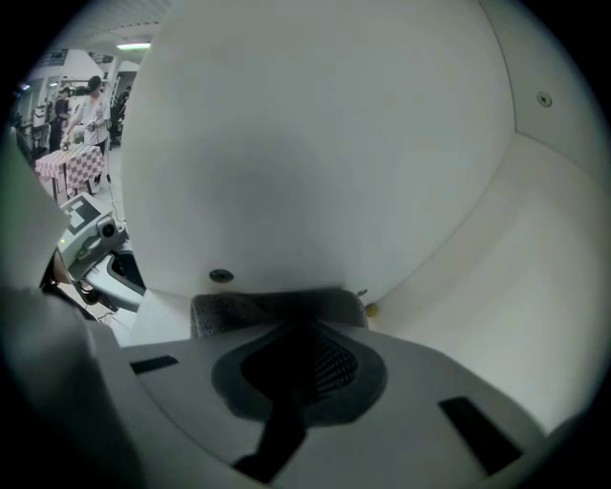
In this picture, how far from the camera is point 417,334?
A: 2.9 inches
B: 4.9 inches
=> B: 4.9 inches
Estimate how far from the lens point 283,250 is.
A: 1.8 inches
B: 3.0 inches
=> B: 3.0 inches
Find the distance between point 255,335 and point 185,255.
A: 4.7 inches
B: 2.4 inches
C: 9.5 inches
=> B: 2.4 inches
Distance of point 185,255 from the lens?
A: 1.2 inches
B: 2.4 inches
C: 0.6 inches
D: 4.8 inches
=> B: 2.4 inches
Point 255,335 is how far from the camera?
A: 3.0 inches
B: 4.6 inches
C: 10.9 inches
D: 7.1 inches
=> A: 3.0 inches
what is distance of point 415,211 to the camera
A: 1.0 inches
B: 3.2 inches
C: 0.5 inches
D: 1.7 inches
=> B: 3.2 inches
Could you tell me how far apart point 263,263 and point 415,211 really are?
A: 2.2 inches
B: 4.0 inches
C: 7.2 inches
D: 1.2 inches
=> B: 4.0 inches
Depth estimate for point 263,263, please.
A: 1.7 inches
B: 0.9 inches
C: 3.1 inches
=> C: 3.1 inches
